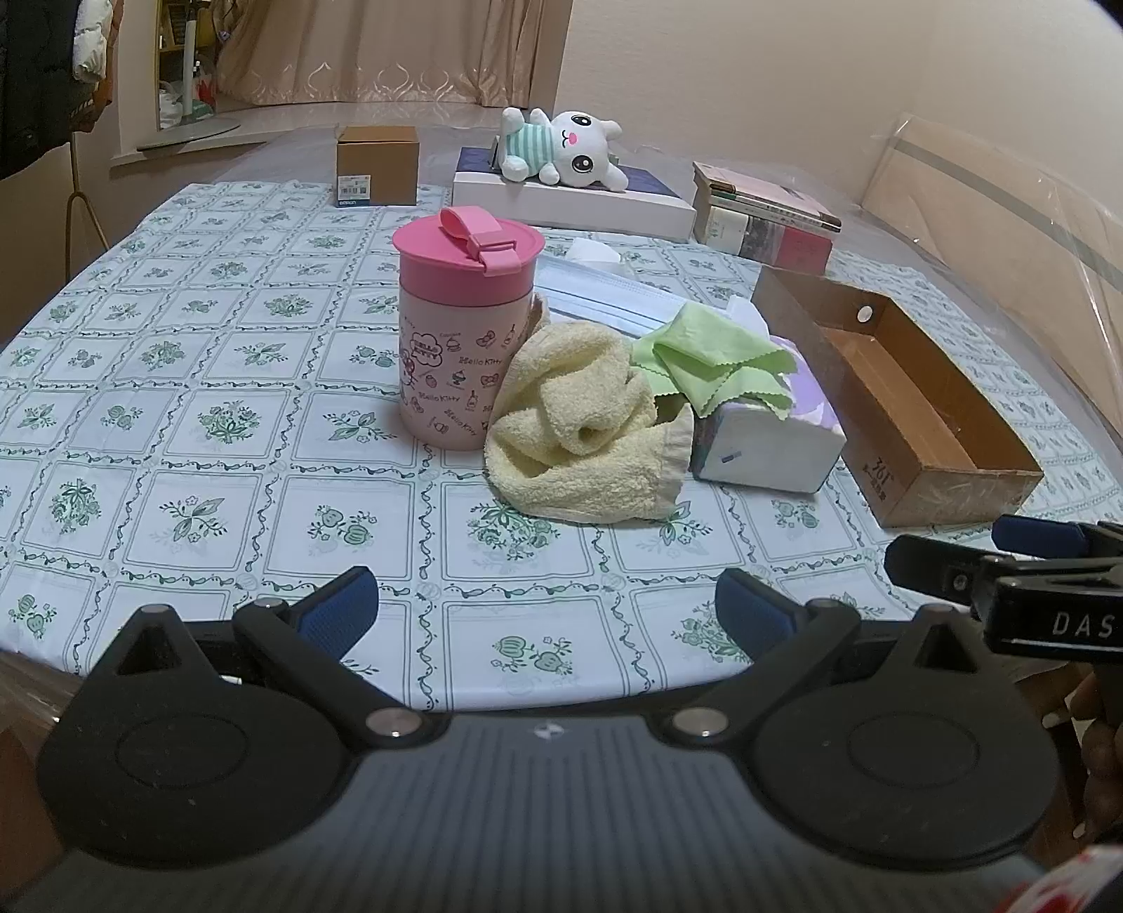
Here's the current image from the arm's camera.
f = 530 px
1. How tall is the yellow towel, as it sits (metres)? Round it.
0.08 m
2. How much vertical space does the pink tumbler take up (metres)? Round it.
0.14 m
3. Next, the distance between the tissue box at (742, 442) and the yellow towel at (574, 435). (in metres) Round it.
0.12 m
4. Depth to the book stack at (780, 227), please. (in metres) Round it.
0.73 m
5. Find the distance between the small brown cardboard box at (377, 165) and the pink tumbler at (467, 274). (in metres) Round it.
0.53 m
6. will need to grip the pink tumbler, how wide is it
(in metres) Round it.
0.08 m
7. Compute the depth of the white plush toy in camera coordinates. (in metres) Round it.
0.65 m
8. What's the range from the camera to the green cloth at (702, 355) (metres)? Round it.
0.34 m
